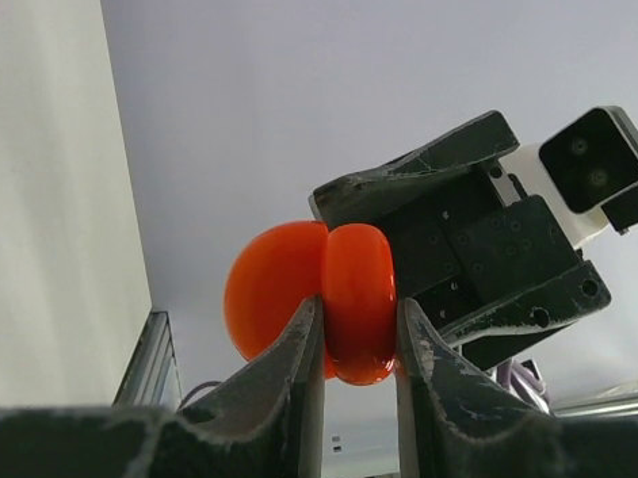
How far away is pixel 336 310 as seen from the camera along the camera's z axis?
138 millimetres

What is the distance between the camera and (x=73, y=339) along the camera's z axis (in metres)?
0.461

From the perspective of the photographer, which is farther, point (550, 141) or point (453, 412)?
point (550, 141)

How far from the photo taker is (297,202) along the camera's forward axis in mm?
785

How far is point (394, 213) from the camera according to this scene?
23.6 centimetres

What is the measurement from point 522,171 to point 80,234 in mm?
395

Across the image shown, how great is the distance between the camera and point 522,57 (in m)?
0.747

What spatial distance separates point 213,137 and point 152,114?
82 mm

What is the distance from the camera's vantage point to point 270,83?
0.722m

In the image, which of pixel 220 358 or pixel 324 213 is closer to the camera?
pixel 324 213

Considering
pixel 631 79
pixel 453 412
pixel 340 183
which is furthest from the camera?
pixel 631 79

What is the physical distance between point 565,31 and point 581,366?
610mm

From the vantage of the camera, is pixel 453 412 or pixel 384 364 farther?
pixel 384 364

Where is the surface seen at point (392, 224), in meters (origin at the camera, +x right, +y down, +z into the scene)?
(0.033, -0.007, 0.239)

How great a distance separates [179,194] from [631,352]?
875 mm

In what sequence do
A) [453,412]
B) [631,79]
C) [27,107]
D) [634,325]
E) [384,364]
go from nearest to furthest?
1. [453,412]
2. [384,364]
3. [27,107]
4. [631,79]
5. [634,325]

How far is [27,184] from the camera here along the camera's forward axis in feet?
1.294

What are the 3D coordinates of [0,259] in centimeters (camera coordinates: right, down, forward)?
(-19.9, 1.3, 34.9)

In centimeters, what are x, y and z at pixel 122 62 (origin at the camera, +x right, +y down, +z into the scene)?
(-24.8, -22.3, 69.1)

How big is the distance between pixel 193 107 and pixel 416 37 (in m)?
0.320

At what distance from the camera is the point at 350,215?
198 millimetres

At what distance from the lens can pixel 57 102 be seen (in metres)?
0.462

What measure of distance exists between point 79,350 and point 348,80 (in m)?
0.477
